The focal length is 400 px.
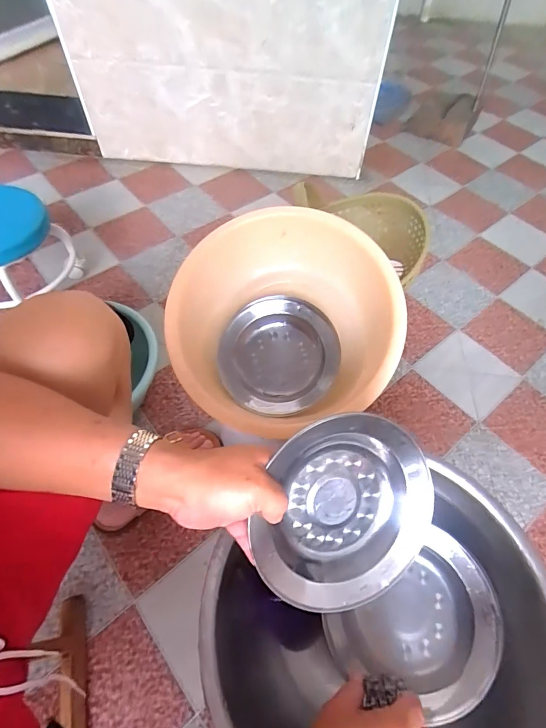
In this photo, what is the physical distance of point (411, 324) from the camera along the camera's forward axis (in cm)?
101.6

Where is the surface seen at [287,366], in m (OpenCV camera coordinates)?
(0.024, 0.004, 0.644)

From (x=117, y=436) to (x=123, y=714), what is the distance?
0.55 meters

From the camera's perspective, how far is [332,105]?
1138 millimetres

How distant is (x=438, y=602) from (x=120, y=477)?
0.40m

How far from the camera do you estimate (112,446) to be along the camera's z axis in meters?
0.33

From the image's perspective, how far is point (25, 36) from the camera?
1.57 meters

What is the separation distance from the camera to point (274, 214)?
24.01 inches

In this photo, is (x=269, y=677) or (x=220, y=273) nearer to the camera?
(x=269, y=677)

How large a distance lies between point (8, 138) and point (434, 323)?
5.166 feet

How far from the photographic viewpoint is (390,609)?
47.4 cm

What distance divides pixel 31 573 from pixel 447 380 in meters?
0.86

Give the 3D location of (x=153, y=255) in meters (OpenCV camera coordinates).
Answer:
(-0.346, -0.317, 1.160)

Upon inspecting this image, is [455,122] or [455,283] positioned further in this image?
[455,122]

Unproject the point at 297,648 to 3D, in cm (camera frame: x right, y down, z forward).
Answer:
(2.8, 32.8, 46.6)

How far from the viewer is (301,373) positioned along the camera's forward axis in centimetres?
63.2

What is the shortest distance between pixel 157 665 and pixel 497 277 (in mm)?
1186

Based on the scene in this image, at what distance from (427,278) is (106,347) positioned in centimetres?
93.8

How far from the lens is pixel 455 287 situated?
1102mm

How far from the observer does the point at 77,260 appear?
1087 millimetres

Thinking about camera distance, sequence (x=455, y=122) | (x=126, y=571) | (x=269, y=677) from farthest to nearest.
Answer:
(x=455, y=122), (x=126, y=571), (x=269, y=677)

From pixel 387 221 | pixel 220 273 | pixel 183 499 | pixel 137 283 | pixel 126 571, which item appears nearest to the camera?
pixel 183 499

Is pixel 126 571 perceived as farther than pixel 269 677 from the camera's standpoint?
Yes
